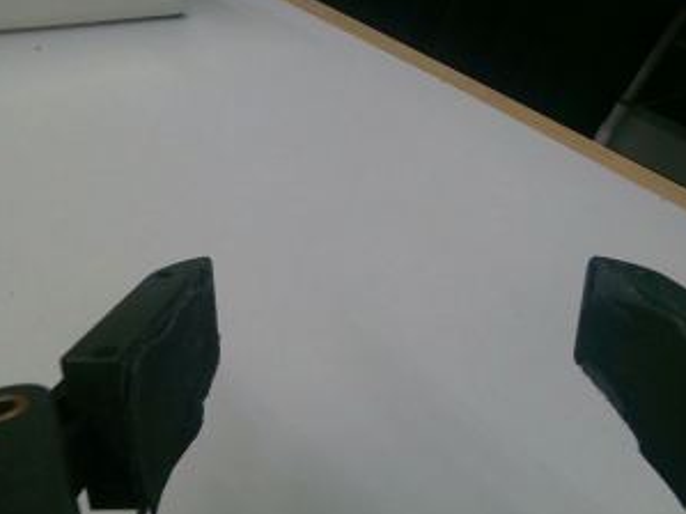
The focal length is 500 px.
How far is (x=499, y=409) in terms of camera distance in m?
0.19

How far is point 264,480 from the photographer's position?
0.495ft

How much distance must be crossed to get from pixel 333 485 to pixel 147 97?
247 mm

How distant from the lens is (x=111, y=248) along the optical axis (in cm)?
20.5

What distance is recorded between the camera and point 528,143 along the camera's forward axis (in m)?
0.38

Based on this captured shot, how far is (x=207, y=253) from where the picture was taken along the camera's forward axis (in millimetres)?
215

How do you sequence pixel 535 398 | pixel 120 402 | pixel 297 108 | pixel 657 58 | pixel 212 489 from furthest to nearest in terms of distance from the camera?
1. pixel 657 58
2. pixel 297 108
3. pixel 535 398
4. pixel 212 489
5. pixel 120 402

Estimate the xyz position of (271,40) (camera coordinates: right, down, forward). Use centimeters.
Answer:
(-5.9, -17.9, 41.1)

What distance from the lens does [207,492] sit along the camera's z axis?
145 millimetres

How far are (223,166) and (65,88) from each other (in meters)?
0.11

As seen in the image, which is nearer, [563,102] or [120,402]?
[120,402]

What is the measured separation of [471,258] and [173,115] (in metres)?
0.19

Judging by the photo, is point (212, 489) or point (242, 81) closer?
point (212, 489)

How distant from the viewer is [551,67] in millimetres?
1704

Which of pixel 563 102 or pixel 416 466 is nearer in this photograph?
pixel 416 466

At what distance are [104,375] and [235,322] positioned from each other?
0.430 ft

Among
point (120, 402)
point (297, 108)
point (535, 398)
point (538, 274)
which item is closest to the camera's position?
point (120, 402)

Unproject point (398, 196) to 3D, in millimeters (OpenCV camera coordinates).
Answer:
(31, -35, 283)

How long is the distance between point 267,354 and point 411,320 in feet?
0.21

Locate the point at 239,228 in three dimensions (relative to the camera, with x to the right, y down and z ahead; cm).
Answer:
(-4.8, -1.3, 23.2)

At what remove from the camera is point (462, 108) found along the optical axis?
398mm

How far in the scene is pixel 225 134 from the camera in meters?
0.29

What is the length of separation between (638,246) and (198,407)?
0.993ft
